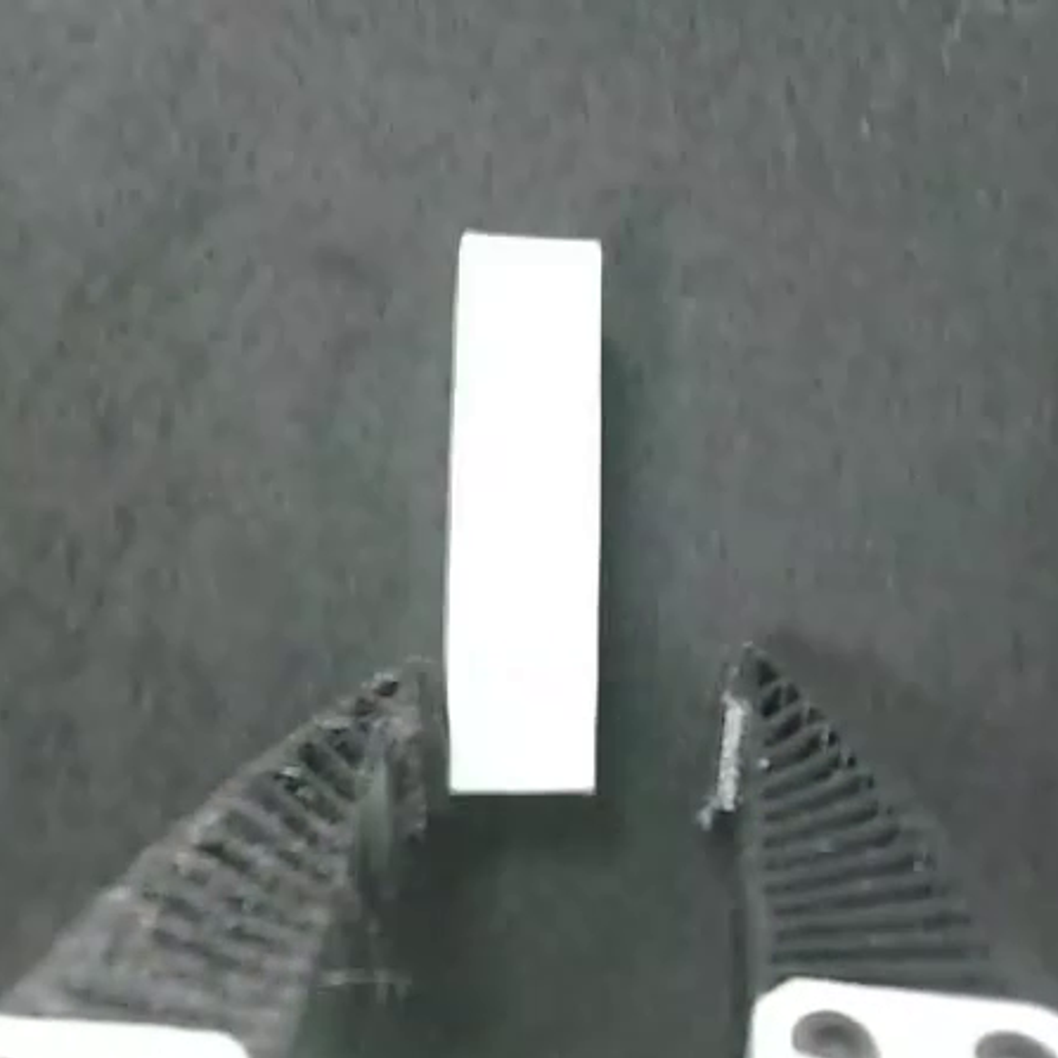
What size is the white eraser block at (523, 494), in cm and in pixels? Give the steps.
Actual size ~ 6.3 cm
Edges: (519, 792), (528, 238)
Size in pixels = sqrt((528 - 519)**2 + (792 - 238)**2) = 554 px
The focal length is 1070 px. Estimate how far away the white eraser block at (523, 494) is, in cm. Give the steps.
Distance from the camera = focal length * actual size / size in pixels = 1070 * 6.3 / 554 = 12.2 cm
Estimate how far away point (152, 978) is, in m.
0.09
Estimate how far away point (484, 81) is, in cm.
15.1
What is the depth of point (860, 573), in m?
0.14
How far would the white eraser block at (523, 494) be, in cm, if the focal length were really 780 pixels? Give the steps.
Distance from the camera = focal length * actual size / size in pixels = 780 * 6.3 / 554 = 8.9 cm
